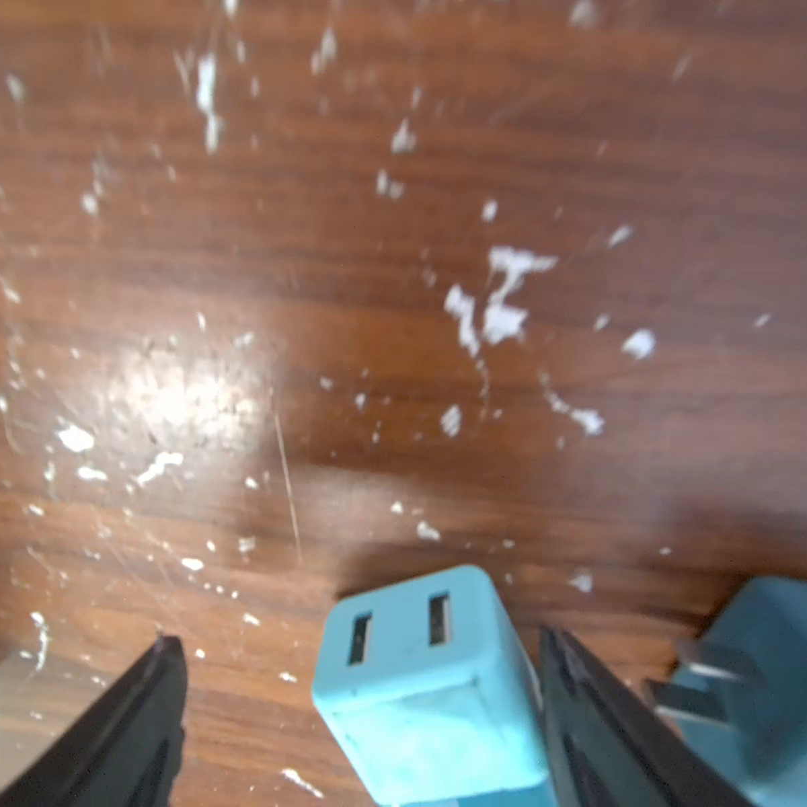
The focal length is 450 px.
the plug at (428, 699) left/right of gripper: right
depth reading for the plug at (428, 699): 3.3 inches
